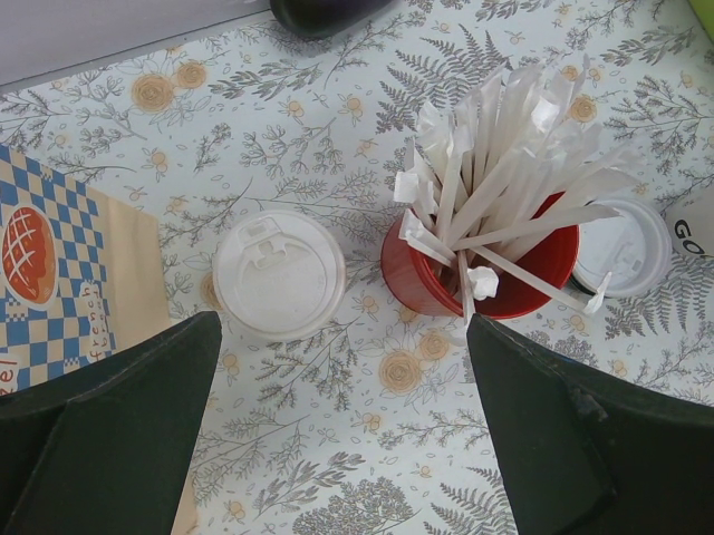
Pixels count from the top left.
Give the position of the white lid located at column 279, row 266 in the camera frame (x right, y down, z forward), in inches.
(-1.8, -0.1, 11.3)

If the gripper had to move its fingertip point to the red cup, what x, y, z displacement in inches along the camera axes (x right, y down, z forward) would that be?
(4.5, 0.1, 5.2)

